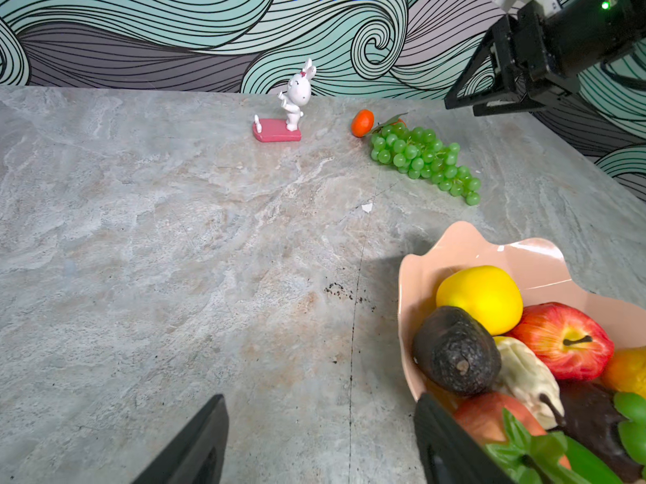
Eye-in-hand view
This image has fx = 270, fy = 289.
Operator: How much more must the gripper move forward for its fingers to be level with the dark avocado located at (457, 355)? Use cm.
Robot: roughly 6.0 centimeters
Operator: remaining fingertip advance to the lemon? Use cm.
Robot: roughly 12.9 centimeters
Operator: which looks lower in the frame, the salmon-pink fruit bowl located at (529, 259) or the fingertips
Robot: the fingertips
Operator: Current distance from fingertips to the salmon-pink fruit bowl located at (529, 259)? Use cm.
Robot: roughly 30.7 centimeters
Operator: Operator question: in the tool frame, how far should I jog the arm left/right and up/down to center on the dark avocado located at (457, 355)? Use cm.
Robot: right 8.6 centimeters, down 4.2 centimeters
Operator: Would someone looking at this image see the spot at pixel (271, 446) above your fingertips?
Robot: no
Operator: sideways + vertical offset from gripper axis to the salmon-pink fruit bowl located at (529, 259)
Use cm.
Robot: right 23.1 centimeters, down 5.4 centimeters
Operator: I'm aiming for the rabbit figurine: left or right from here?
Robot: left
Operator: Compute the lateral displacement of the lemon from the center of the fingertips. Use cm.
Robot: right 13.9 centimeters
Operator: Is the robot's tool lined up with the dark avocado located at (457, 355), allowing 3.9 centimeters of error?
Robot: no
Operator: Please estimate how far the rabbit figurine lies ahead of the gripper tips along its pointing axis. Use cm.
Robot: roughly 39.6 centimeters
